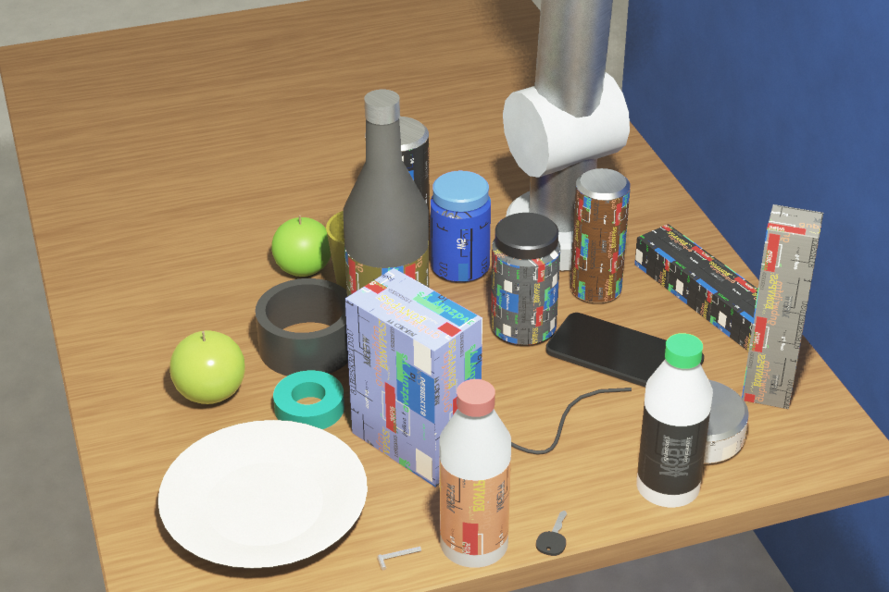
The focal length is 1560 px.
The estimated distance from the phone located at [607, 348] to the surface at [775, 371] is 17 cm.
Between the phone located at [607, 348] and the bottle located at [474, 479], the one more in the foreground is the bottle.
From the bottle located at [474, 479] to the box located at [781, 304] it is 34 cm.
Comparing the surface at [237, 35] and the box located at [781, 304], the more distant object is the surface at [237, 35].
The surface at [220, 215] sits 171 cm from the camera.
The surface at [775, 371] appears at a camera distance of 143 cm.
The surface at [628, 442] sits 142 cm from the camera.
